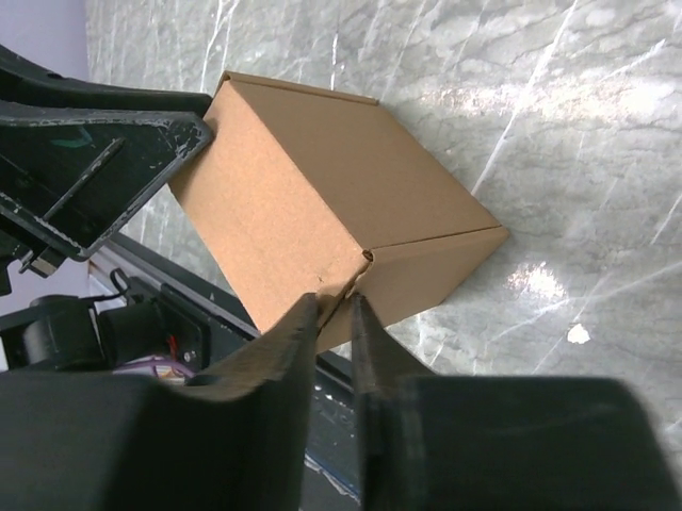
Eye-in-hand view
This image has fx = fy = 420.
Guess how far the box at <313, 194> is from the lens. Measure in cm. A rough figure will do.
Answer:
Roughly 15 cm.
